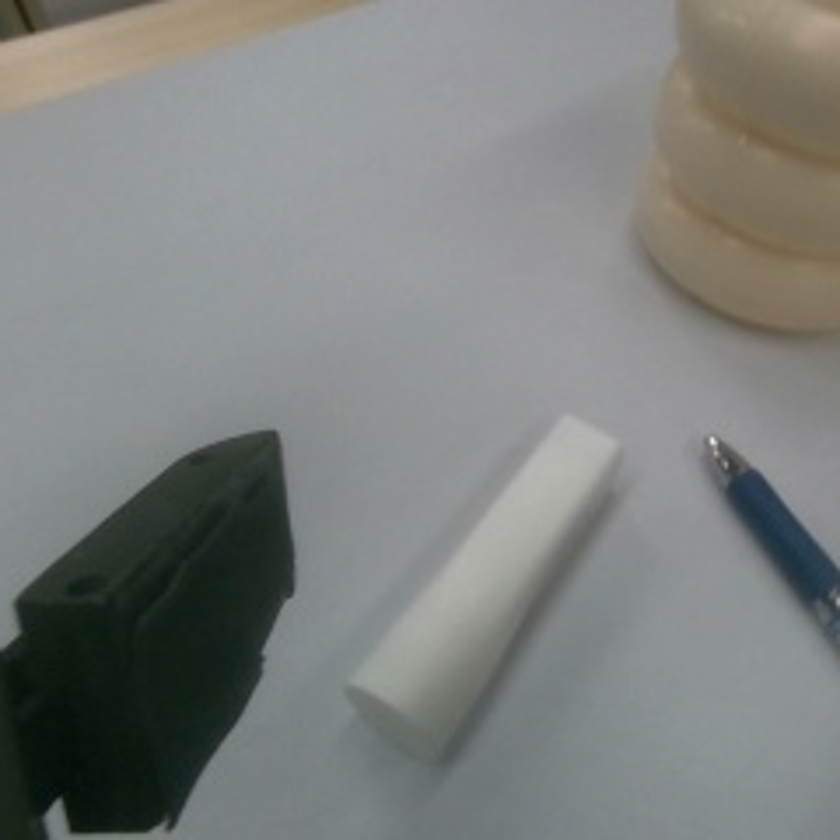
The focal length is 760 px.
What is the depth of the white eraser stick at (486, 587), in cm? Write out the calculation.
True size ~ 9.0 cm
Edge pixels: (388, 735), (593, 427)
Size in pixels = sqrt((593 - 388)**2 + (735 - 427)**2) = 370 px
Depth = focal length * true size / size in pixels = 760 * 9.0 / 370 = 18.5 cm
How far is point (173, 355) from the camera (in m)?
0.233
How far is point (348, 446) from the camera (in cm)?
21.7
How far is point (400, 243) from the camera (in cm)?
27.1
